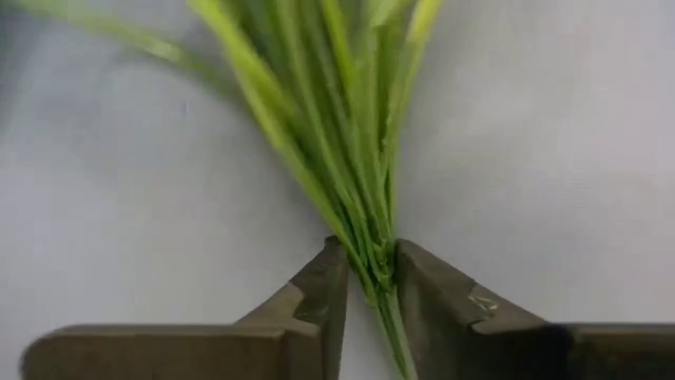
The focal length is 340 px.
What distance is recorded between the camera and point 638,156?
9.4cm

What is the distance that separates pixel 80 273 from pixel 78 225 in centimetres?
1.9

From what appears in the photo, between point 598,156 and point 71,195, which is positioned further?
point 71,195

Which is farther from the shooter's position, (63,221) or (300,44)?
(63,221)

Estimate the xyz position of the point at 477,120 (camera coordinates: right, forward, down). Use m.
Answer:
(0.040, 0.098, -0.021)

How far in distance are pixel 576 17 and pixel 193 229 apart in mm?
131

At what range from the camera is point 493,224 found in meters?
0.102

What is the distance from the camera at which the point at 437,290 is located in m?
0.070

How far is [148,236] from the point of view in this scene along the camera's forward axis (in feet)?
0.392

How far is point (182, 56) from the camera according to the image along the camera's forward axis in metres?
0.107

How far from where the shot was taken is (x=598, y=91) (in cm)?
9.3

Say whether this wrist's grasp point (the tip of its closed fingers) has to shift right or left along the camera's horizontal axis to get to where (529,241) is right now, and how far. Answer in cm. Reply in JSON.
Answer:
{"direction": "right", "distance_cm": 4.6}

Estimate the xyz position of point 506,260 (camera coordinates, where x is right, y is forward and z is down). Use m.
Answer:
(0.050, 0.103, 0.020)

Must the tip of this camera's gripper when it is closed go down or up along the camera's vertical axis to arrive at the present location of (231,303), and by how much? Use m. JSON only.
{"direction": "down", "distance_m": 0.019}

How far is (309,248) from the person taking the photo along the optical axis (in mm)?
112

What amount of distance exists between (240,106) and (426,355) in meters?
0.086

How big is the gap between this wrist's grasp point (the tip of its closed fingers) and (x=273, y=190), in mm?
37

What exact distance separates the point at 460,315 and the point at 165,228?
0.101 meters

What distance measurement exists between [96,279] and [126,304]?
0.015 metres

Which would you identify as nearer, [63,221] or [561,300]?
[561,300]

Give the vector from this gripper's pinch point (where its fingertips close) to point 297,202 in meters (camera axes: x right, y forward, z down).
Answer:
(-0.024, 0.000, -0.016)

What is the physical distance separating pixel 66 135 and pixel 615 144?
0.570 ft

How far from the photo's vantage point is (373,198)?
0.101 m

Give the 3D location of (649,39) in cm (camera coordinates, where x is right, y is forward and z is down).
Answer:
(8.1, 8.9, -4.0)

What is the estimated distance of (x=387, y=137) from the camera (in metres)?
0.098
